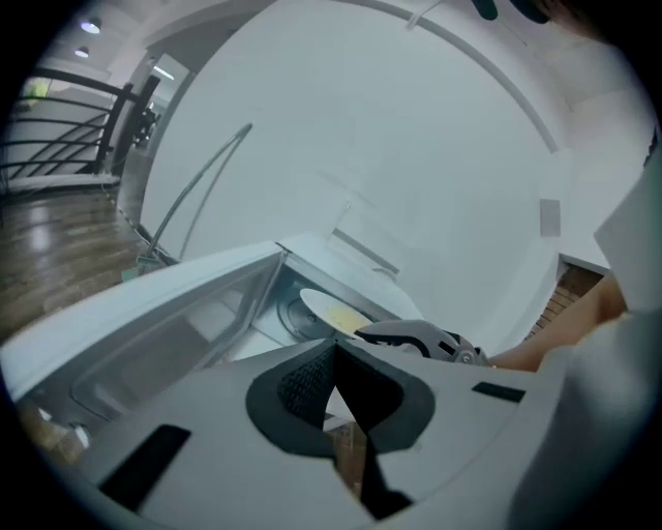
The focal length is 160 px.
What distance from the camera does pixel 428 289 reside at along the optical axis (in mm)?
638

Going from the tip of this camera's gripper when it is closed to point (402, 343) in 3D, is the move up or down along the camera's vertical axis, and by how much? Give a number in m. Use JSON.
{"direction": "down", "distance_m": 0.034}

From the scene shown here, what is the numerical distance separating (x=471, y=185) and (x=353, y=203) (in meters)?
0.534

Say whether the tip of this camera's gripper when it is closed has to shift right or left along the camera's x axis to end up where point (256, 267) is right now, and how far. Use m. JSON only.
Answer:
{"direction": "left", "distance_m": 0.118}

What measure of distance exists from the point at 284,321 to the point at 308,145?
62.6 cm

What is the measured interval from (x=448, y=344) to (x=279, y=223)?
63.6 cm

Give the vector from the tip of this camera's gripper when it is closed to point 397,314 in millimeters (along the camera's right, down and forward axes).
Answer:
(133, 58, 207)

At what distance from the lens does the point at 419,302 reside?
657mm

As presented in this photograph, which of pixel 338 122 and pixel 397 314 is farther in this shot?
pixel 338 122

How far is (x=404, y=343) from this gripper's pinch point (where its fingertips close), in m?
0.086

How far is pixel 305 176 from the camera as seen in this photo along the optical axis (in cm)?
55.4

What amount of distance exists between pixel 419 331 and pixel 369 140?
0.650 meters

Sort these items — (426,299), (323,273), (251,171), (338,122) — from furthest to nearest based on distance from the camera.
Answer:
1. (426,299)
2. (251,171)
3. (338,122)
4. (323,273)

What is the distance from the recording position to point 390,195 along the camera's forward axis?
21.64 inches

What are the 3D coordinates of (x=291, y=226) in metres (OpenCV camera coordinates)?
(-0.168, -0.148, 0.608)

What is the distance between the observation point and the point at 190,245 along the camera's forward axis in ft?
2.195

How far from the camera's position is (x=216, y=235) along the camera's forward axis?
642 millimetres

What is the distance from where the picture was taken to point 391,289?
1.609 feet

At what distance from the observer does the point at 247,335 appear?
335mm

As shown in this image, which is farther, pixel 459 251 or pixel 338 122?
pixel 459 251

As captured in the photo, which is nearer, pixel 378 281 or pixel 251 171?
pixel 378 281

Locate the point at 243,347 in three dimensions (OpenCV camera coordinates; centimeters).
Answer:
(-20.6, 19.5, 30.6)

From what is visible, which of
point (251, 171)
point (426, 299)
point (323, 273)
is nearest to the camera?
point (323, 273)

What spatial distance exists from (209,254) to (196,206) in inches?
9.97

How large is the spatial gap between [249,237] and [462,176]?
95.8 cm

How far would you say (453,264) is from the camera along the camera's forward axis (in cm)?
59.9

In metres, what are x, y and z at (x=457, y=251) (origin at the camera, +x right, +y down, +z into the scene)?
(0.551, -0.053, 0.582)
